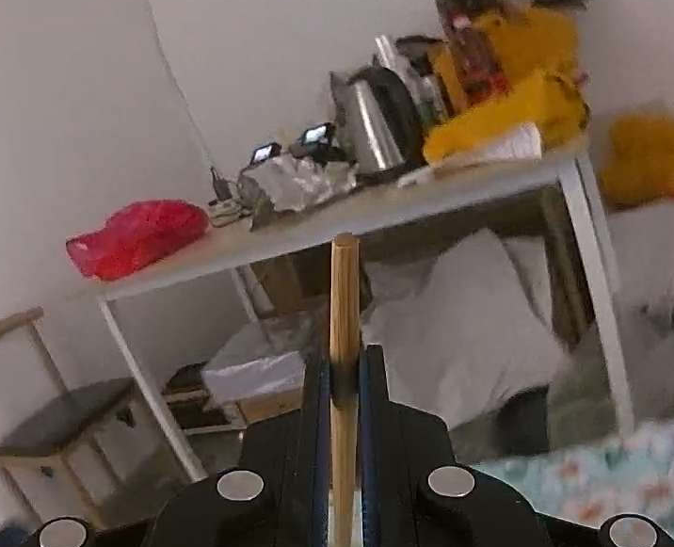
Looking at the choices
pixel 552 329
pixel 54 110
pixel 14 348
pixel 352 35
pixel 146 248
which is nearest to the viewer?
pixel 146 248

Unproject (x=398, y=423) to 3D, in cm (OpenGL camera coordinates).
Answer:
(1.0, -2.6, -9.6)

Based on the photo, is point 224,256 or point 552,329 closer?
point 224,256

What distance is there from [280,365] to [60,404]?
2.354ft

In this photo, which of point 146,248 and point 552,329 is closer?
point 146,248

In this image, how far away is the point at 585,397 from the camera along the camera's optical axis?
1.20 m

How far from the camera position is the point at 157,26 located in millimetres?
2422

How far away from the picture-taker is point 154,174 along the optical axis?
228.2 centimetres

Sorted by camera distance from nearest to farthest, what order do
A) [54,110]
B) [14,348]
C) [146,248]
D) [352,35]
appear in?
[146,248] → [14,348] → [54,110] → [352,35]

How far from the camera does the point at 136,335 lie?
2.01 meters

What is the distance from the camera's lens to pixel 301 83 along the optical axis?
223.1 cm

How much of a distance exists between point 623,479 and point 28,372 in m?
1.68

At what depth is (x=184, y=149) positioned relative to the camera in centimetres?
247.3

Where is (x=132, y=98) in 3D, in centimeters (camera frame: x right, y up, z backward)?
(-86.5, 72.2, -224.2)

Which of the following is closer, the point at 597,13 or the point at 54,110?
the point at 597,13

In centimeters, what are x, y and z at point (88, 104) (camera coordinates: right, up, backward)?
(-97.3, 64.5, -204.0)

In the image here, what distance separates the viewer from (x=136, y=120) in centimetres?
224.8

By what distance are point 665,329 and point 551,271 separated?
1.124 ft

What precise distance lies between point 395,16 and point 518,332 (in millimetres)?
1250

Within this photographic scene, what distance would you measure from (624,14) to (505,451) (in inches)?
58.32

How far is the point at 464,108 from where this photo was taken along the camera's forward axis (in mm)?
1260

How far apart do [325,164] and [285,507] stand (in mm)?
1317

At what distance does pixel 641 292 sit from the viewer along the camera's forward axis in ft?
4.60
